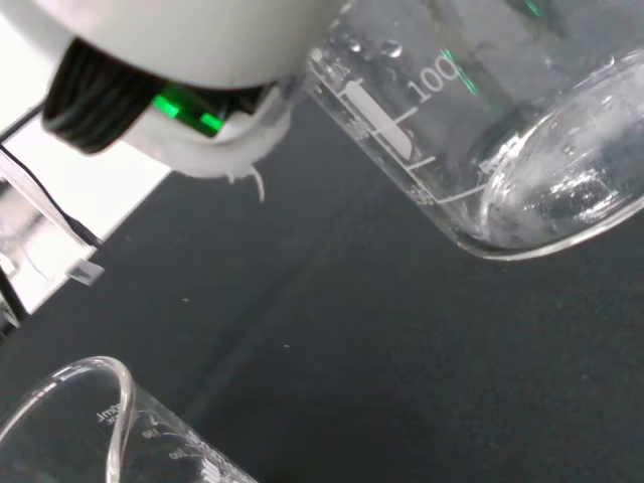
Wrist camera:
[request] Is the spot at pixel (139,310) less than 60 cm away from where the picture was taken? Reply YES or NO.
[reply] YES
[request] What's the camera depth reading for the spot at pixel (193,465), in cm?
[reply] It's about 20.5 cm away.
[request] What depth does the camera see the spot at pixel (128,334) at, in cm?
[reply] 40.4 cm from the camera.
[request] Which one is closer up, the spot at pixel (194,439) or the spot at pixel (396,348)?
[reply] The nearer one is the spot at pixel (194,439).
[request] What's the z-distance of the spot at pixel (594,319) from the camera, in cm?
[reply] Its depth is about 24.4 cm.
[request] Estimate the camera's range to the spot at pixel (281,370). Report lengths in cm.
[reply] It's roughly 31.0 cm from the lens.
